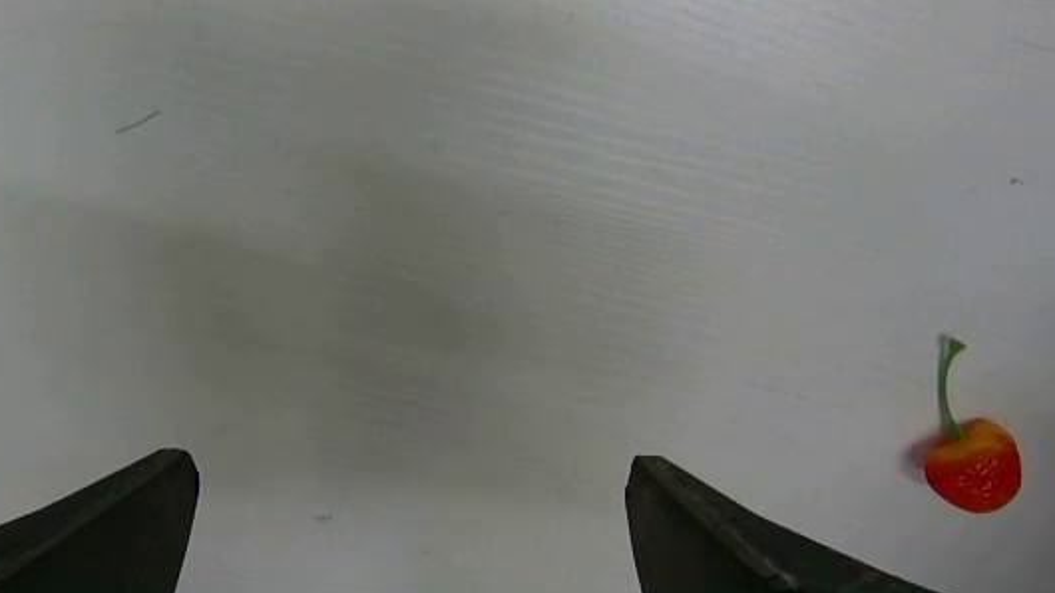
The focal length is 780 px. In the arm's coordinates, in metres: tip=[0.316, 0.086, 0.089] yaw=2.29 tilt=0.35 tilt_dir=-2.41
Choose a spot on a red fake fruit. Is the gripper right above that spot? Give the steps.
Red fake fruit: pixel (974, 460)
Where the gripper would land: (419, 296)
Offset right in the image ≈ 0.162 m
Offset up in the image ≈ -0.045 m
Image right, in the arm's axes = (cos(yaw), sin(yaw)) = (cos(2.29), sin(2.29)) = (-0.659, 0.752)
Image up, in the arm's axes = (-sin(yaw), cos(yaw)) = (-0.752, -0.659)
Move = offset right × image right + offset up × image up = 0.162 × (-0.659, 0.752) + (-0.045) × (-0.752, -0.659) = (-0.073, 0.151) m
Target = tip + move = (0.316, 0.086) + (-0.073, 0.151) = (0.243, 0.237) m
Length of the move = √((-0.073)² + 0.151²) = 0.168 m
Lined up (within 0.02 m)? 0.168 ≥ 0.02, so no
